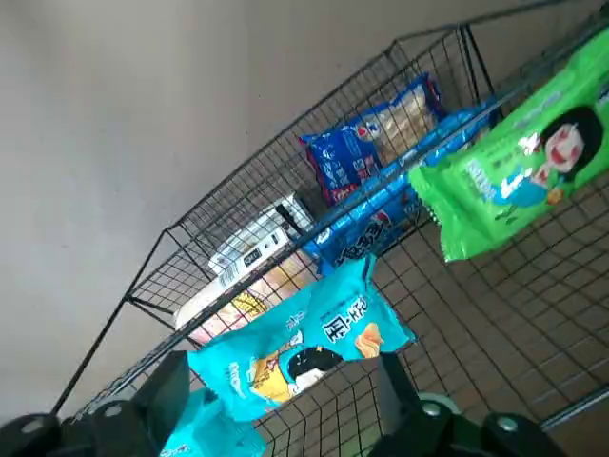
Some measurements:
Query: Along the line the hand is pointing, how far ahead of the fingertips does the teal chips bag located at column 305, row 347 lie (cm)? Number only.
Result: 2.2
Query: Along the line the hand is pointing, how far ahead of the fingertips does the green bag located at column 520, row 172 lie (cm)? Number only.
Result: 1.5
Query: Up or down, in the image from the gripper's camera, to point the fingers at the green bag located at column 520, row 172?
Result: up
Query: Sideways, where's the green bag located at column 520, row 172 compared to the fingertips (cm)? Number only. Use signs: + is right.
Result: 10.3
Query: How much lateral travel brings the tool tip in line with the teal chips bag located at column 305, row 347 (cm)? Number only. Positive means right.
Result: 0.9
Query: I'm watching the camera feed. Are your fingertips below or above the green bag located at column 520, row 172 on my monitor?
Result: below
